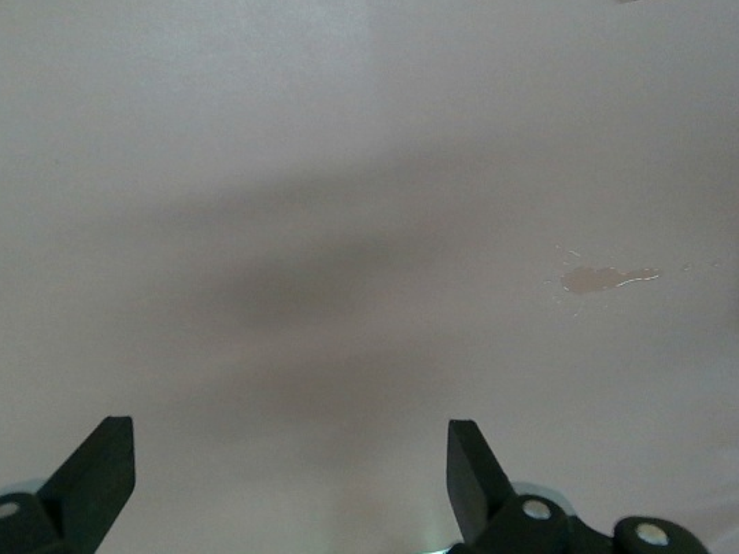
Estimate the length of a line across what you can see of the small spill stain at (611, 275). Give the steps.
Physical size ≈ 10.5 cm
Endpoints: (563, 282), (655, 269)
Apparent size = √((655 − 563)² + (282 − 269)²) = 93 px
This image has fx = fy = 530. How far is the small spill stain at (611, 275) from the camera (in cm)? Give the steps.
Depth = focal length × physical size ÷ apparent size = 530 × 10.5 ÷ 93 = 59.8 cm
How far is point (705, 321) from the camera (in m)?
0.602
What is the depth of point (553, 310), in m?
0.585
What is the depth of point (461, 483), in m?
0.135
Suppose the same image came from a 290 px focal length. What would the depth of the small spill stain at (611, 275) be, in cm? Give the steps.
Depth = focal length × physical size ÷ apparent size = 290 × 10.5 ÷ 93 = 32.7 cm
